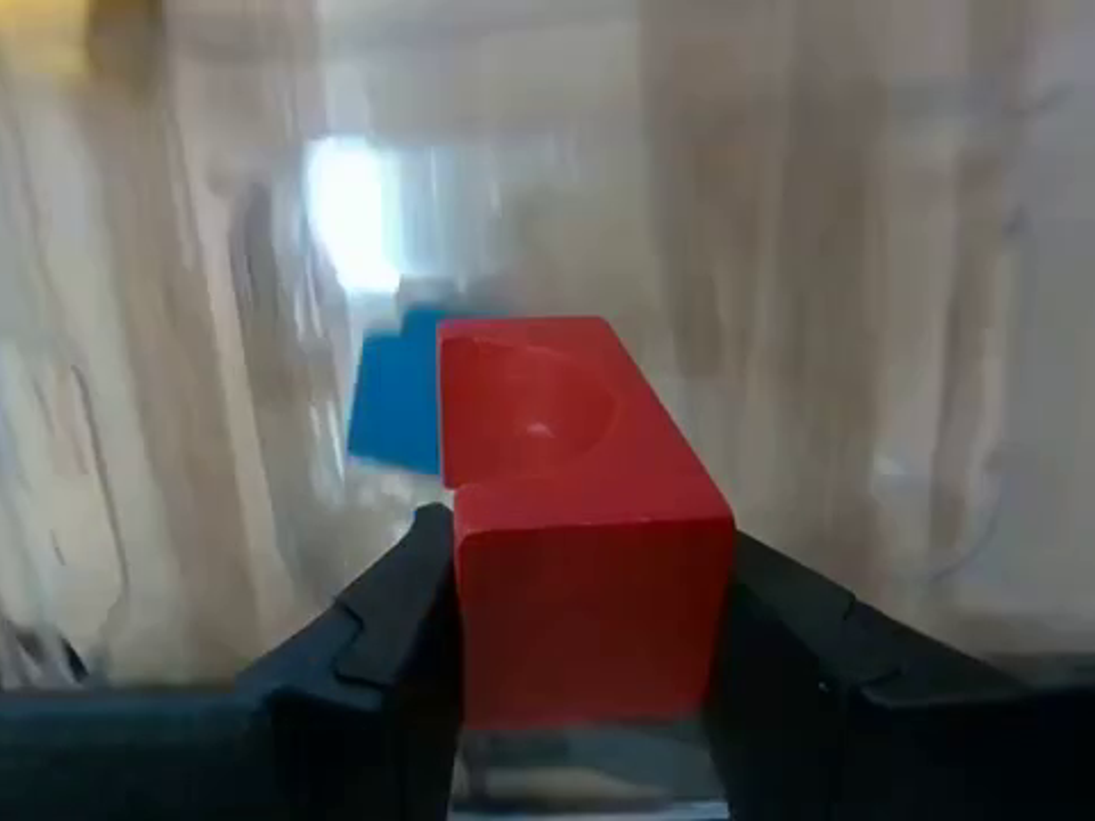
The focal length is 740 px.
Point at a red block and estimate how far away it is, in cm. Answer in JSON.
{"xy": [594, 516], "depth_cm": 7.7}
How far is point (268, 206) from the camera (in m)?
0.21
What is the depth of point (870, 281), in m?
0.21
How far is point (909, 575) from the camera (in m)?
0.23
